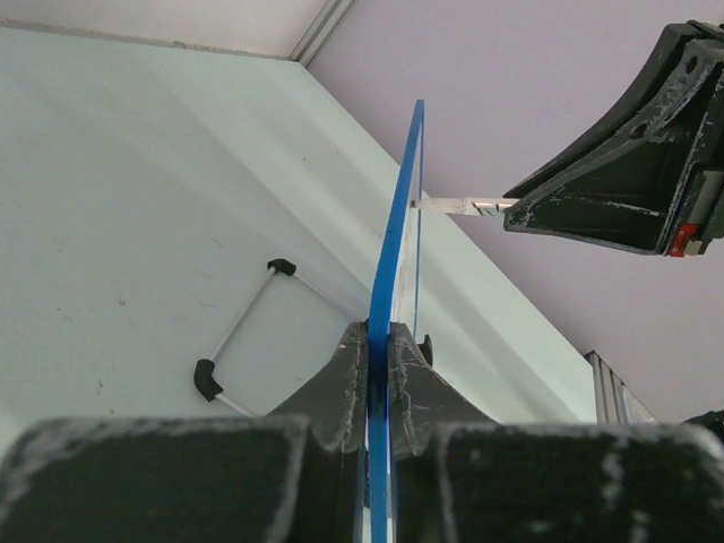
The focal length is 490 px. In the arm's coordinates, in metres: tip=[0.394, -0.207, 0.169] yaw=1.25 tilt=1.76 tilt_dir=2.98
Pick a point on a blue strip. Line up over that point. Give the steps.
Blue strip: pixel (393, 260)
Spot straight below the gripper: (162, 538)
Error right in the picture ≈ -0.009 m, ignoring height (the point only appears right of the landing spot because of the viewpoint)
Error up in the picture ≈ 0.014 m
Picture right, in the arm's axes = (cos(yaw), sin(yaw)) = (cos(1.25), sin(1.25)) = (0.315, 0.949)
Picture up, in the arm's axes = (-sin(yaw), cos(yaw)) = (-0.949, 0.315)
Move = error right × picture right + error up × picture up = -0.009 × (0.315, 0.949) + 0.014 × (-0.949, 0.315) = (-0.016, -0.004) m
New position = tip + move = (0.394, -0.207) + (-0.016, -0.004) = (0.378, -0.211) m
Length of the move = √((-0.016)² + (-0.004)²) = 0.016 m
Lined up before the move (within 0.02 m)? 0.016 < 0.02, so yes
